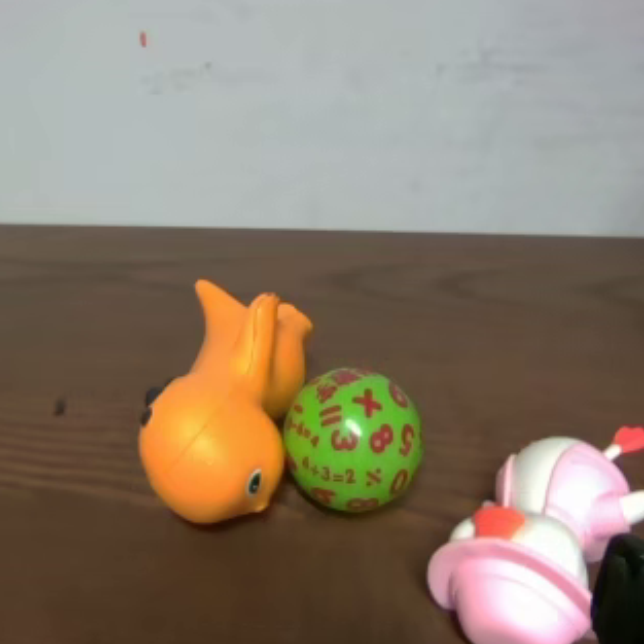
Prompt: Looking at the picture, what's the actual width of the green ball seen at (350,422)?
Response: Around 62mm

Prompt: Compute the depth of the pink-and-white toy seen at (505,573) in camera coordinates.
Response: Around 245mm

